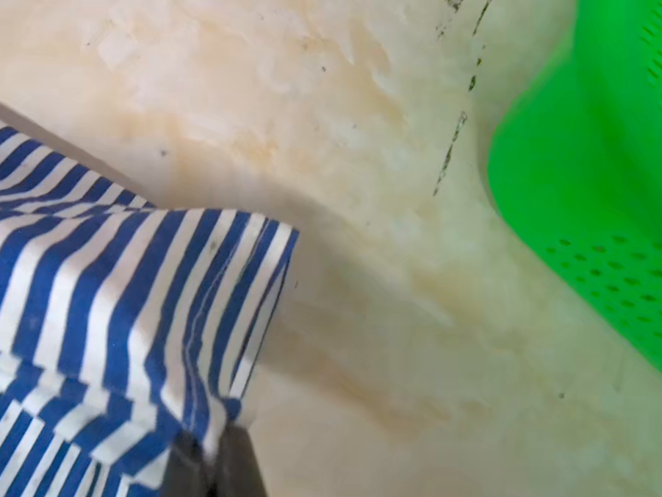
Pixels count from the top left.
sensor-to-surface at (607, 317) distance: 9.2 inches
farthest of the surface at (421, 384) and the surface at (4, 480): The surface at (421, 384)
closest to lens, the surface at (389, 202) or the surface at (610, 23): The surface at (610, 23)
